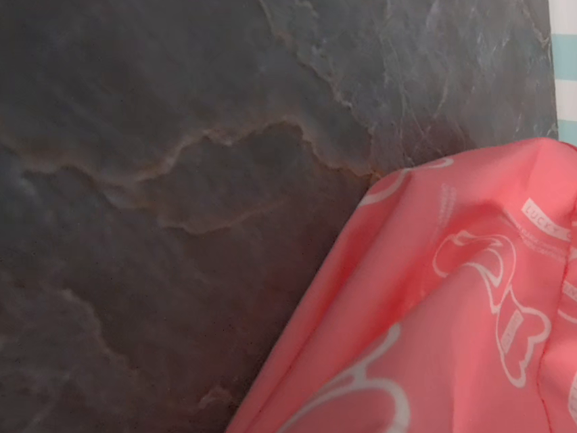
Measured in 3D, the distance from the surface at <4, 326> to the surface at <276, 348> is 2.1 inches.
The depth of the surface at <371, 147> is 5.1 inches.
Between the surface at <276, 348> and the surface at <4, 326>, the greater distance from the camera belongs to the surface at <276, 348>.
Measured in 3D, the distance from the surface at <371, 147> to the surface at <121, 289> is 2.7 inches.
